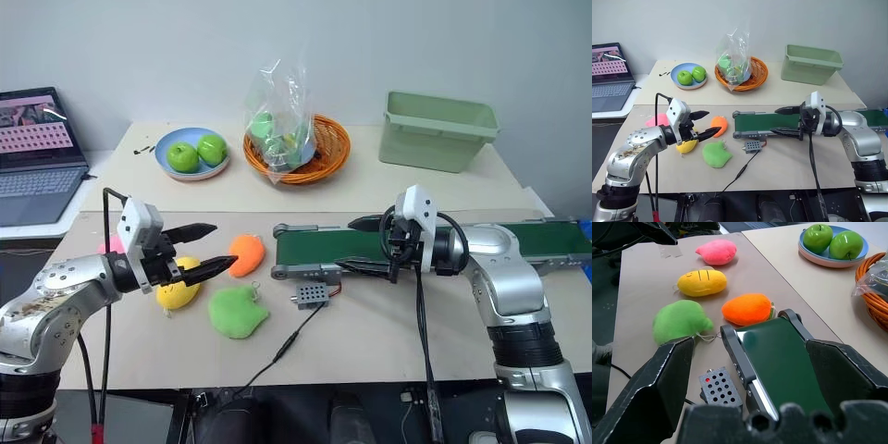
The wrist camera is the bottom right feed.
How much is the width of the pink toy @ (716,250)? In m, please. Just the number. 0.097
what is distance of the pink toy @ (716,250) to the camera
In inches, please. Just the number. 17.9
